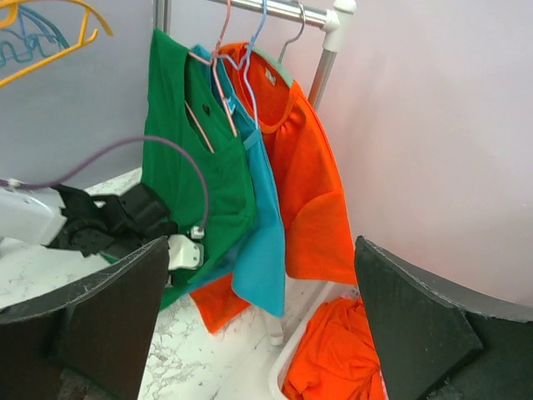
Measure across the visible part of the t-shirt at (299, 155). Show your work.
True span ≈ 27.5 cm
Edge pixels: (285, 85), (324, 279)
Span in the image = sqrt((324 - 285)^2 + (279 - 85)^2) = 198 px
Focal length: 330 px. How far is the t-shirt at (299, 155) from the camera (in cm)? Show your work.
Depth = focal length * true span / span in the image = 330 * 27.5 / 198 = 45.8 cm
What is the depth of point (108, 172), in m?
0.928
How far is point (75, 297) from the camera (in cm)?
8.2
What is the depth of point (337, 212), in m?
0.400
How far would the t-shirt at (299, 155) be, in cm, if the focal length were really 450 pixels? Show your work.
Depth = focal length * true span / span in the image = 450 * 27.5 / 198 = 62.5 cm
